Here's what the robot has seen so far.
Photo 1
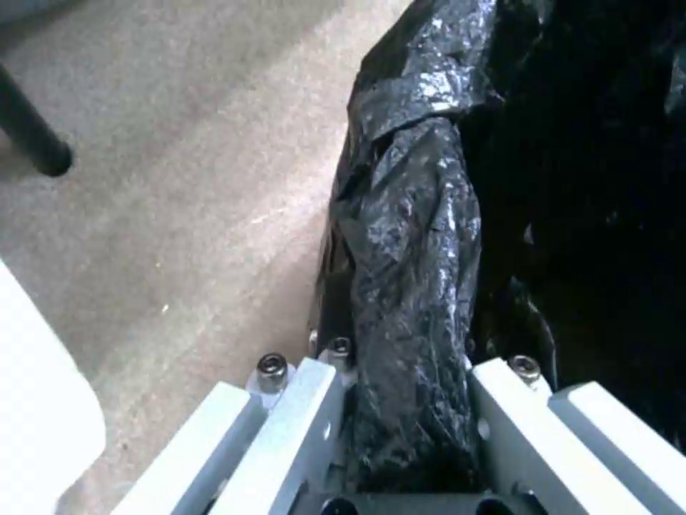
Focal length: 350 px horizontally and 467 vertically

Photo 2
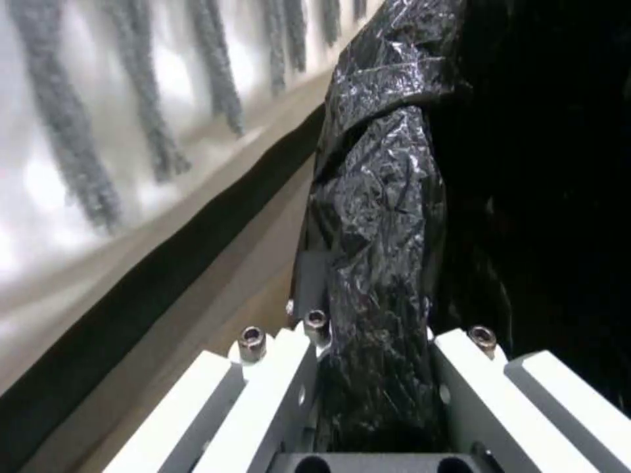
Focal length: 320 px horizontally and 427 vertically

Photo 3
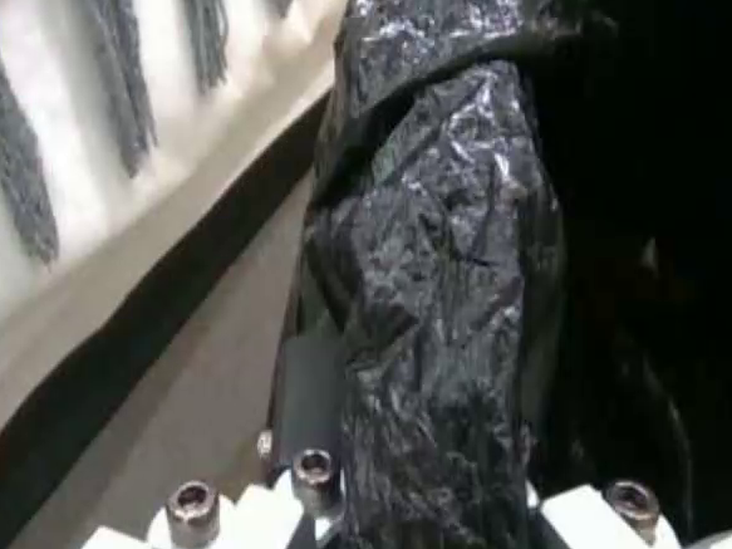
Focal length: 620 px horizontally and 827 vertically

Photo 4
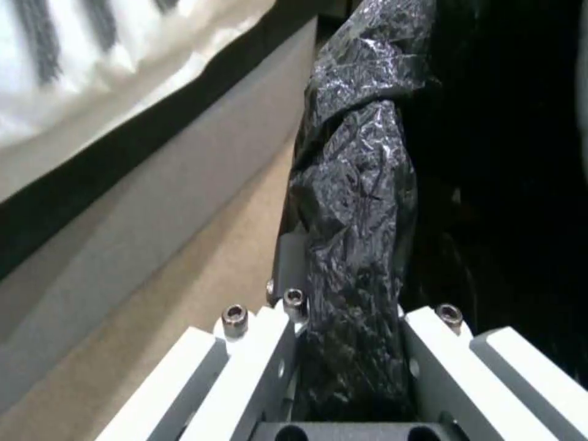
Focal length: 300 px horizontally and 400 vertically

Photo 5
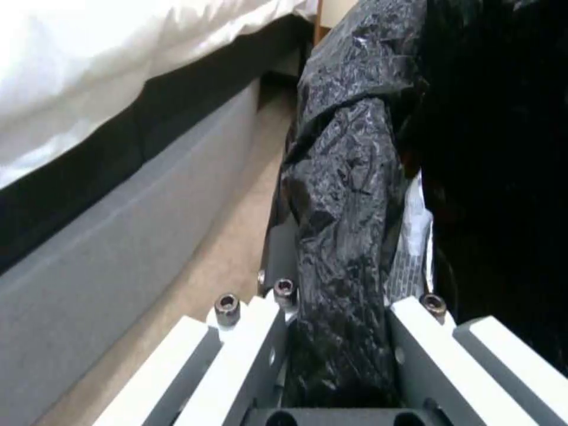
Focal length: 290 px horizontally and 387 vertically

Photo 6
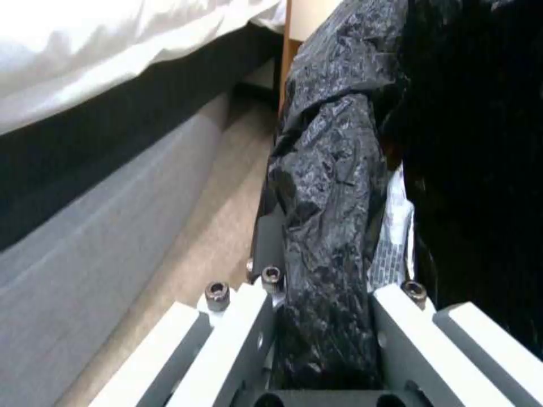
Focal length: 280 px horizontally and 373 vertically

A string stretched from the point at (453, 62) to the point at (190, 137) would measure 540 millimetres.
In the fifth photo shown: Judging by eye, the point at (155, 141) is 466 millimetres from the camera.
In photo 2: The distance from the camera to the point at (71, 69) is 155 millimetres.
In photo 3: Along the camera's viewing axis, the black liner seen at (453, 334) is 99 millimetres out.
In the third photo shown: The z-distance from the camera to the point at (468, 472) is 93 millimetres.
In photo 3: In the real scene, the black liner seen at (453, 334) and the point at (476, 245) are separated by 13 millimetres, point to point.
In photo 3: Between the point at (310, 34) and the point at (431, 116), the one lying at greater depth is the point at (310, 34).
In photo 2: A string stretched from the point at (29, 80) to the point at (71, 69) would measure 17 millimetres.
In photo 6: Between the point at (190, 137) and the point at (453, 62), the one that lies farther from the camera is the point at (190, 137).
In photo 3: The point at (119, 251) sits 263 millimetres from the camera.
